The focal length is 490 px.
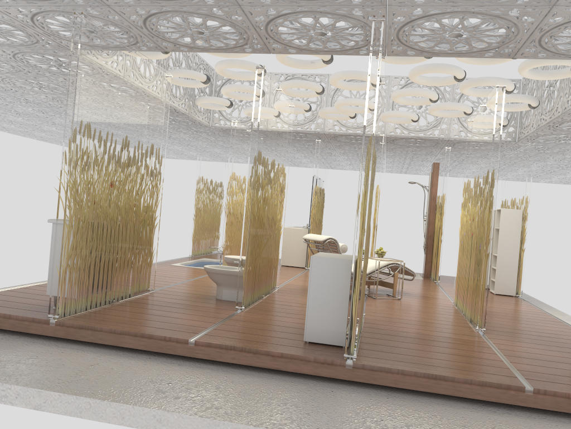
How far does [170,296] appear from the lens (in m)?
5.71

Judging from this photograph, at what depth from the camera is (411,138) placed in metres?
9.95

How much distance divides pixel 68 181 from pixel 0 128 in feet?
38.5

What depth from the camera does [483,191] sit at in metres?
5.42

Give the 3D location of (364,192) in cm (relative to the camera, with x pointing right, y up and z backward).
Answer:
(61, 17, -385)

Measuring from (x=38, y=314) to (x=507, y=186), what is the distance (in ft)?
27.9

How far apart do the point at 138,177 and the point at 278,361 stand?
2659 mm

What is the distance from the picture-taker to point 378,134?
16.2ft

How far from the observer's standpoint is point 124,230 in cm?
512

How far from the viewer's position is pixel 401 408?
3.30 meters

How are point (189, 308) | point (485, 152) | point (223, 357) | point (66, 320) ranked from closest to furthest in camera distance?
point (223, 357) → point (66, 320) → point (189, 308) → point (485, 152)

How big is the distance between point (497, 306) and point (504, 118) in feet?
11.6

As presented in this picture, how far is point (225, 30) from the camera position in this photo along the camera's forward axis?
15.9 feet

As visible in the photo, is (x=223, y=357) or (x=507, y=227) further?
(x=507, y=227)

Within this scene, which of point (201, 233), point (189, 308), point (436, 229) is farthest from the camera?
point (201, 233)

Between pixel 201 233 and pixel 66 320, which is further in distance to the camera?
pixel 201 233

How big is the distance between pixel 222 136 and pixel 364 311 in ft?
24.2

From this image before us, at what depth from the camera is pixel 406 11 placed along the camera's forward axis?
159 inches

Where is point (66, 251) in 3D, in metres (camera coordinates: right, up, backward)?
(-1.87, -0.32, -4.21)

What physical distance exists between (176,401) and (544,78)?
5.71 metres

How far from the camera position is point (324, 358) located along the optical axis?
12.2 feet

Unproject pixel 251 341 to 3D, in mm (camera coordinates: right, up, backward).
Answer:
(-275, -1035, -4036)
